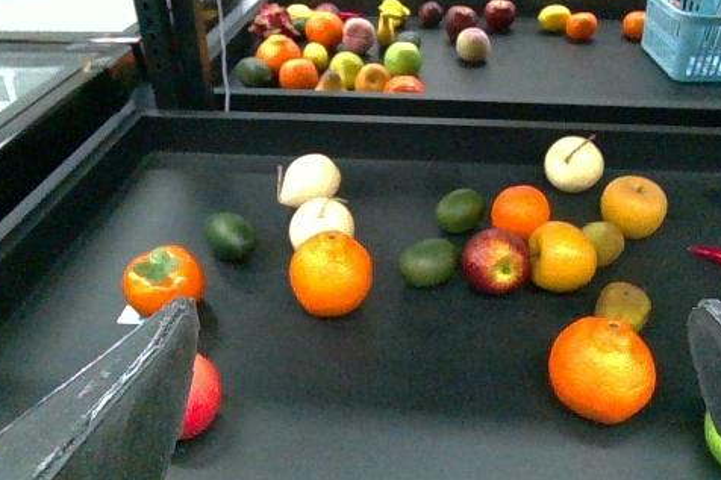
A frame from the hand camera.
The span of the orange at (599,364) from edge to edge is 9.6cm.
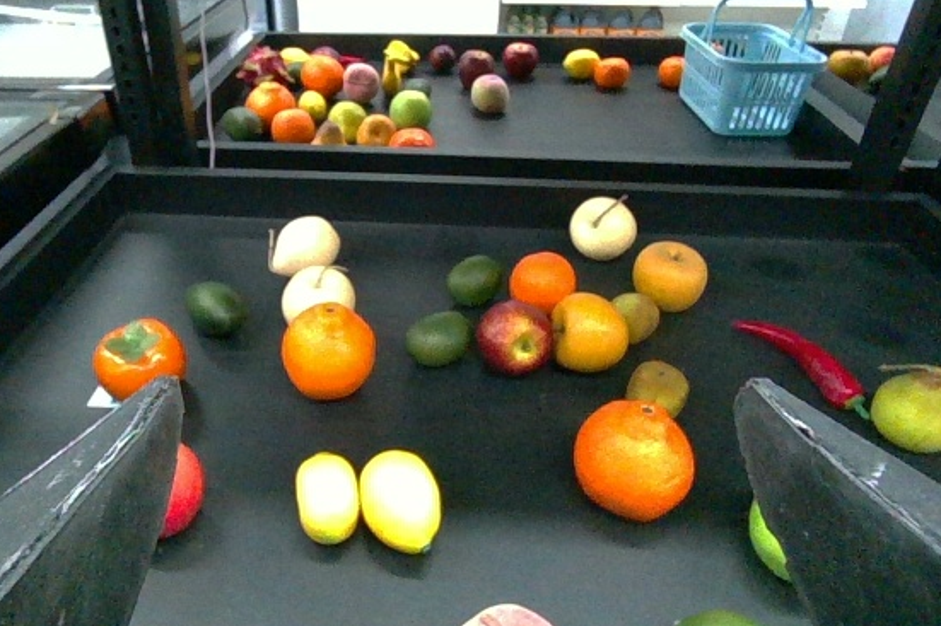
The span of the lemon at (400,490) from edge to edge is 6.5cm.
